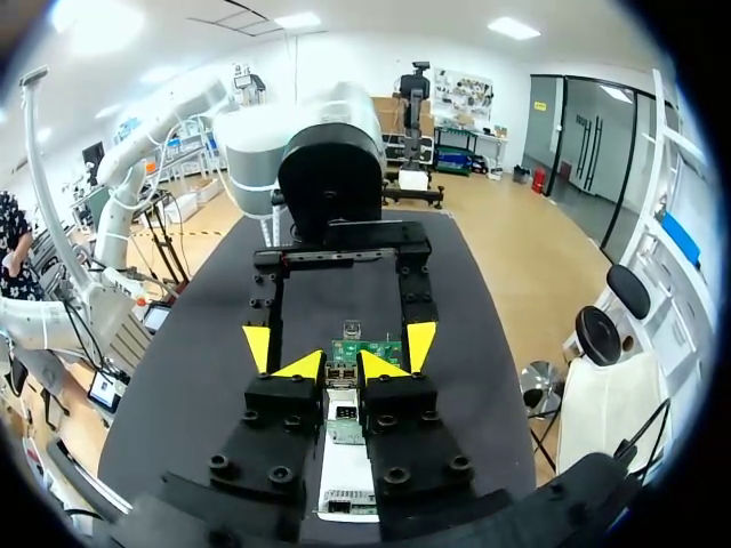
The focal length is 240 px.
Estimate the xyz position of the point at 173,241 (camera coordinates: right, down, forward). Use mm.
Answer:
(-1939, -273, 2116)

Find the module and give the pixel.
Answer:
[345, 391]

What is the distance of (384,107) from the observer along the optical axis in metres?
2.834

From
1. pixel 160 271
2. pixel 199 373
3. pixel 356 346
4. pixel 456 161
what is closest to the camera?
pixel 356 346

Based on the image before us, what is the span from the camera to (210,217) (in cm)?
246.7

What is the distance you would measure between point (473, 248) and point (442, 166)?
203.2 centimetres

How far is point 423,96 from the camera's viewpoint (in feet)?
5.783

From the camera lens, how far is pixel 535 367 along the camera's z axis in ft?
3.144

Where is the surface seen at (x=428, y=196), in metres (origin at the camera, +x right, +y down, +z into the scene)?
(0.769, -0.680, 2.208)

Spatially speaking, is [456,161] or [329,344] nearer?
[329,344]

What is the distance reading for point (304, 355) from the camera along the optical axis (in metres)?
0.357

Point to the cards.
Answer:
(367, 349)

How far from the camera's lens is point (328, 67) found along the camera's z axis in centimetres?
271.8

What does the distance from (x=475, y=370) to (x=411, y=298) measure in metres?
0.256

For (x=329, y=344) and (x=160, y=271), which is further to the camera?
(x=160, y=271)

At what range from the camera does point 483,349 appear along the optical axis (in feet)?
1.121

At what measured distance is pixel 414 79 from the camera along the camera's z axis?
1673mm

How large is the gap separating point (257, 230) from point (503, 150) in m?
4.494

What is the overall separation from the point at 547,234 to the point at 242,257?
9.432ft
